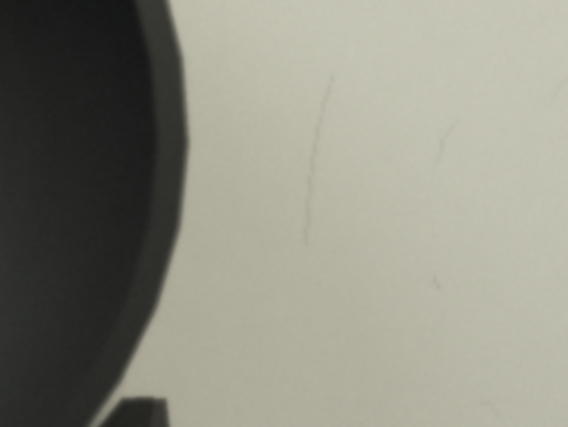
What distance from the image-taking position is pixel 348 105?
0.413ft

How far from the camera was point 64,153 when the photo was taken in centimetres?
10.7

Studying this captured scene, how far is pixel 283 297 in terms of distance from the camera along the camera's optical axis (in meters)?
0.13

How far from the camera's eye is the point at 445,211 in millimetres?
130

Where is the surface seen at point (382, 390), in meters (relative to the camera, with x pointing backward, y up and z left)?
(-0.130, -0.023, -0.013)

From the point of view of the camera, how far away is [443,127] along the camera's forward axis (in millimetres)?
129

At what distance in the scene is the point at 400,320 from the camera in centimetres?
13.0

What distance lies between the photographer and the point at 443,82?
12.8 cm

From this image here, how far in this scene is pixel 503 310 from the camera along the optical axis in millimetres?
133

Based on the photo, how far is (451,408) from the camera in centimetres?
13.2
